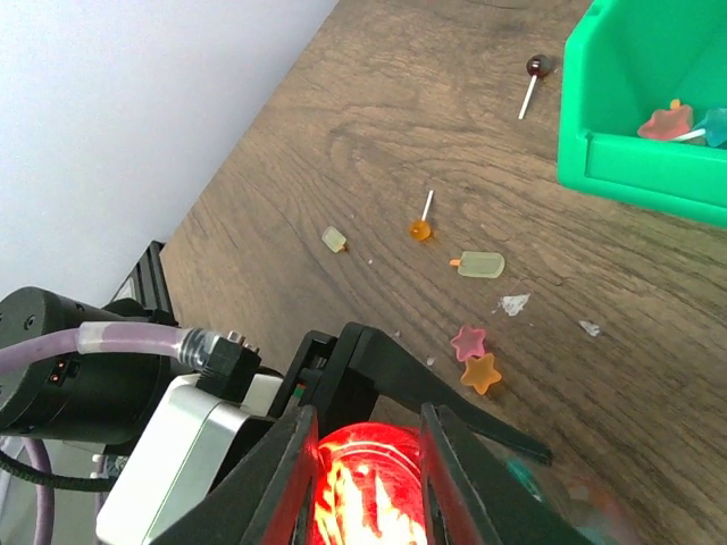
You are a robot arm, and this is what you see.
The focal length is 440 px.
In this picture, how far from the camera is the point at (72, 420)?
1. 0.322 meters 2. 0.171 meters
2.
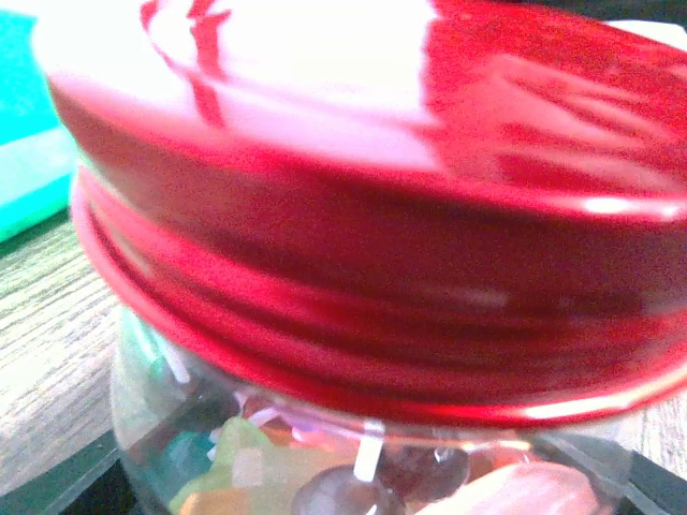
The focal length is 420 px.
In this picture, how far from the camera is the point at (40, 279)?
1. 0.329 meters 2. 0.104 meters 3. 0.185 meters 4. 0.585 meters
3.
